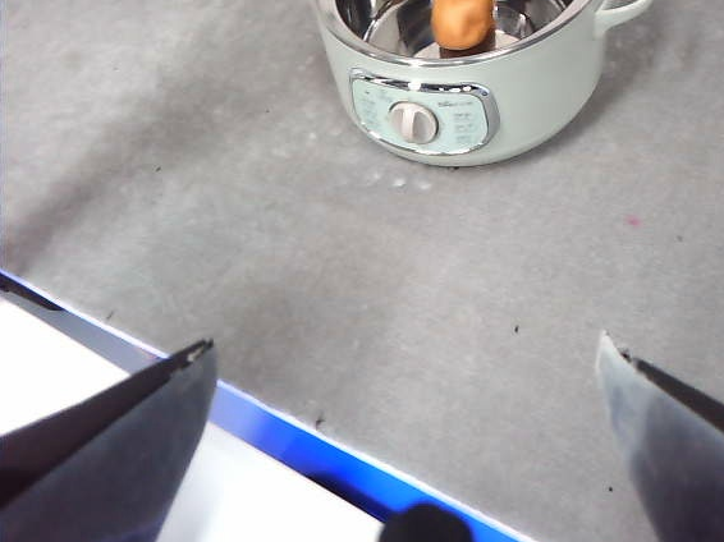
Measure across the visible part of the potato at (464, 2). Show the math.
Physical size ≈ 5.3 cm
Edge pixels: (432, 4), (493, 2)
Size in the image = √((493 − 432)² + (4 − 2)²) = 61 px
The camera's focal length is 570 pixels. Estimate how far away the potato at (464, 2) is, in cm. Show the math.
Distance = focal length × physical size ÷ size in the image = 570 × 5.3 ÷ 61 = 49.5 cm
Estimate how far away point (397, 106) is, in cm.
44.0
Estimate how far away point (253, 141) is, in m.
0.578
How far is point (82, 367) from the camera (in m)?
0.481
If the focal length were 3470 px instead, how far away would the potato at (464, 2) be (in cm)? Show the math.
Distance = focal length × physical size ÷ size in the image = 3470 × 5.3 ÷ 61 = 301.5 cm
